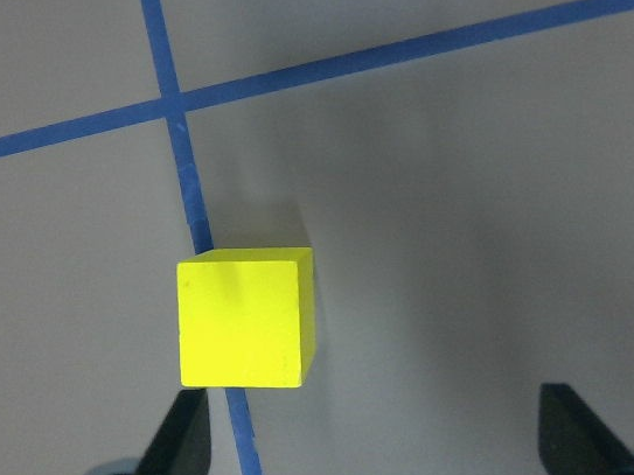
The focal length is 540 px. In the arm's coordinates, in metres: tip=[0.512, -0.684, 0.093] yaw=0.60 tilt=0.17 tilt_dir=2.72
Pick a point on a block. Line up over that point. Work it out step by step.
Block: at (246, 304)
Where the gripper would land: (376, 331)
Gap right in the picture ≈ -0.049 m
Gap up in the picture ≈ 0.020 m
Picture right, in the arm's axes = (cos(yaw), sin(yaw)) = (cos(0.60), sin(0.60)) = (0.825, 0.565)
Picture up, in the arm's axes = (-sin(yaw), cos(yaw)) = (-0.565, 0.825)
Move = gap right × picture right + gap up × picture up = -0.049 × (0.825, 0.565) + 0.020 × (-0.565, 0.825) = (-0.052, -0.011) m
Goal = tip + move = (0.512, -0.684) + (-0.052, -0.011) = (0.460, -0.695) m
Length of the move = √((-0.052)² + (-0.011)²) = 0.053 m
Lined up already (within 0.02 m)? 0.053 ≥ 0.02, so no
